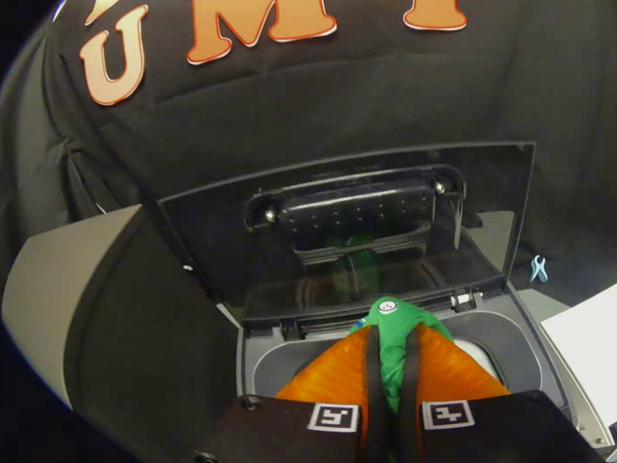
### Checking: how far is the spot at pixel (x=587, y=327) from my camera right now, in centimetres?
24.3 cm

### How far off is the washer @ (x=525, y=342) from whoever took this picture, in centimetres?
28.1 cm

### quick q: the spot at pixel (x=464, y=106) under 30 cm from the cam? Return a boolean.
False

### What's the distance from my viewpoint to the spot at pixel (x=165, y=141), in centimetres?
73.8 cm

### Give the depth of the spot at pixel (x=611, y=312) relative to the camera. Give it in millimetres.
229 mm

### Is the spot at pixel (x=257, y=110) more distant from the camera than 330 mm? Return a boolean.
True

